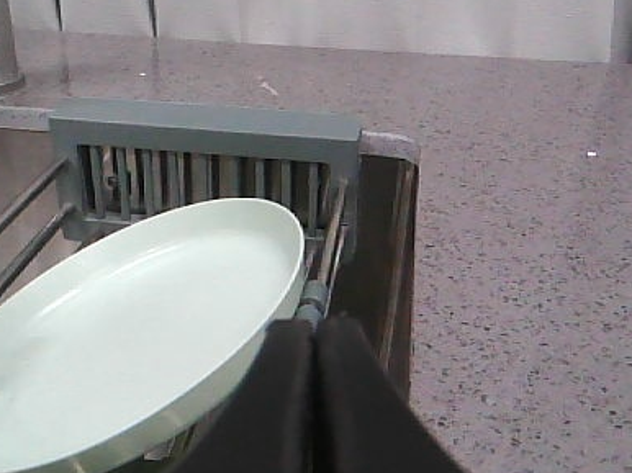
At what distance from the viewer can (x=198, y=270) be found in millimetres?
417

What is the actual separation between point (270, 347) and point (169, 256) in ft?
1.114

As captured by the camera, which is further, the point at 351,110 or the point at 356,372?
the point at 351,110

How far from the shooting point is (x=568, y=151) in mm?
471

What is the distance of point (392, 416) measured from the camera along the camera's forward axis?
0.091m

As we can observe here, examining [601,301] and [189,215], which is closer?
[601,301]

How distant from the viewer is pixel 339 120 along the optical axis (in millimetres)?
500

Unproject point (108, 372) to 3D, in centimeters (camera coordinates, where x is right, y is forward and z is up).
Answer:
(-9.2, 37.1, -6.1)

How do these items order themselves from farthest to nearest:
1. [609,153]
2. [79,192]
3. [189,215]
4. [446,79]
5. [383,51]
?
[383,51]
[446,79]
[79,192]
[609,153]
[189,215]

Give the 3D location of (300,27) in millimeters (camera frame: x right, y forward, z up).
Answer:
(-12, 646, 169)

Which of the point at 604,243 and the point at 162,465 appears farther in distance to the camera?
the point at 604,243

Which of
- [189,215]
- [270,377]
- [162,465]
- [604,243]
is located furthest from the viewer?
[189,215]

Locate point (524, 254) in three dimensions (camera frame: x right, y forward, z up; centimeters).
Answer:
(9.4, 36.8, -0.8)

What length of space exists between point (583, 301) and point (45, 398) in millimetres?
235

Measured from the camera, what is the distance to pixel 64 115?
50.2 cm

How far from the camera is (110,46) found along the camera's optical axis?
636mm

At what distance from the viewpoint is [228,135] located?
0.485 metres

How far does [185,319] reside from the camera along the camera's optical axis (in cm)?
38.3

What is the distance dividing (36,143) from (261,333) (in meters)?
0.283

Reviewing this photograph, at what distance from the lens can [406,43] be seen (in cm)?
63.6

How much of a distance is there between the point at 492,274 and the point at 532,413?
86 mm

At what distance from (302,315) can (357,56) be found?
1.113ft

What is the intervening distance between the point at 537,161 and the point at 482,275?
135mm
